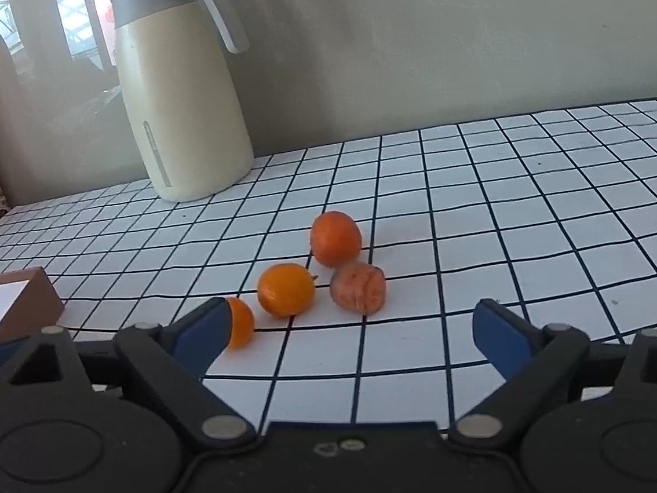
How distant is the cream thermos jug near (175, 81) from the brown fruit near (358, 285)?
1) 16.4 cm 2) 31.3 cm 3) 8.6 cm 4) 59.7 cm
2)
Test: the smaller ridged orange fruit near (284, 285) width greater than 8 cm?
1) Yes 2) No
2)
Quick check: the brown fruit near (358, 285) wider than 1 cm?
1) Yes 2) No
1)
